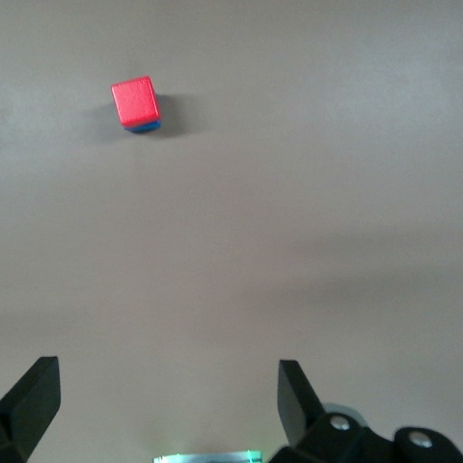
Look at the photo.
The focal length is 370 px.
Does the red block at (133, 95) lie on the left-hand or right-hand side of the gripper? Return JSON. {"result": "left"}
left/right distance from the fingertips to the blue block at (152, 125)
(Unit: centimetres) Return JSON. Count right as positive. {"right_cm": -5}
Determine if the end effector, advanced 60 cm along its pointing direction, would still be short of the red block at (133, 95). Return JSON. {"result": false}
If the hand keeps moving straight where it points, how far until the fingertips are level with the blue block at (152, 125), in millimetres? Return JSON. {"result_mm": 381}
